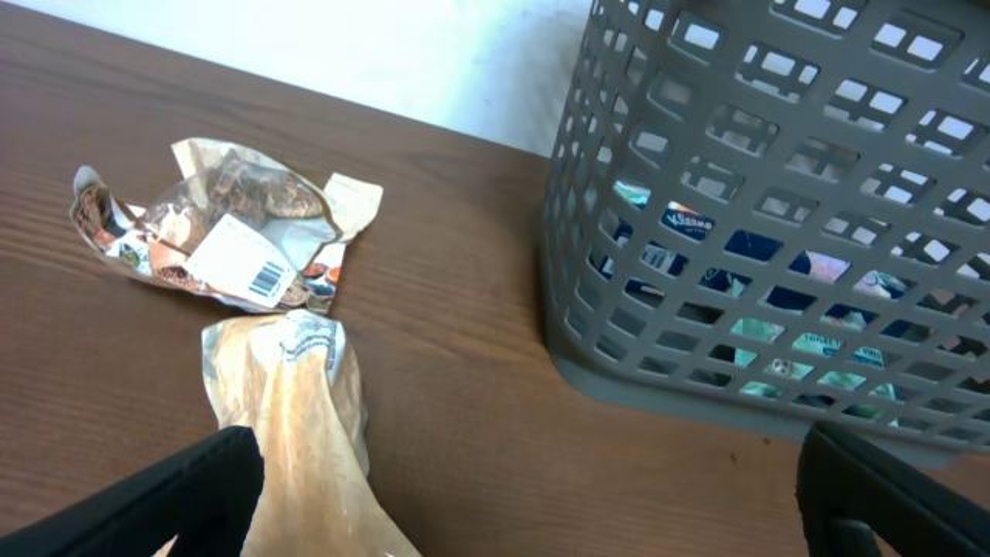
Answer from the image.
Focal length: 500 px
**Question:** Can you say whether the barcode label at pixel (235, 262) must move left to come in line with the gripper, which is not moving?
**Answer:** nope

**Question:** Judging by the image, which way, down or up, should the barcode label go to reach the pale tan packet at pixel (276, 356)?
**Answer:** down

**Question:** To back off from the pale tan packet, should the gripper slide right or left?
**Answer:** right

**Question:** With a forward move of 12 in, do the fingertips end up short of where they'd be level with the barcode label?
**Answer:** nope

